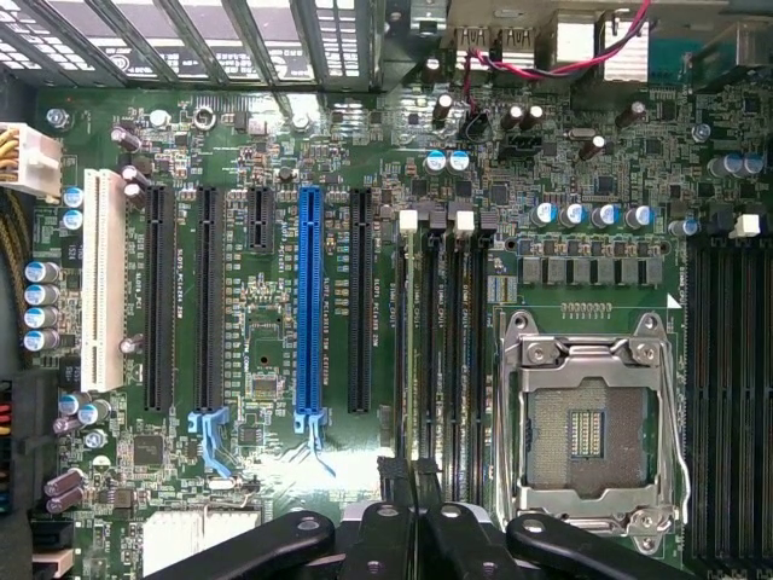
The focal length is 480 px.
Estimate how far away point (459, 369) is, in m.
0.20
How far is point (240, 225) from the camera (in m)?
0.20
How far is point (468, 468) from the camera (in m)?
0.20
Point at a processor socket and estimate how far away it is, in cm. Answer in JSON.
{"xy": [586, 423], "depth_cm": 20.0}
